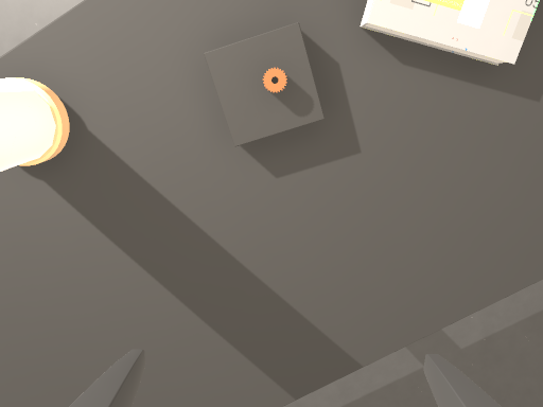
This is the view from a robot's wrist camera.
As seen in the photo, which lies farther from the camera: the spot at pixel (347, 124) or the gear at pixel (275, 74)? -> spot at pixel (347, 124)
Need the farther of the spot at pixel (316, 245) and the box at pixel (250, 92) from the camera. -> spot at pixel (316, 245)
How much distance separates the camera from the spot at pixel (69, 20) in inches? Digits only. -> 16.6
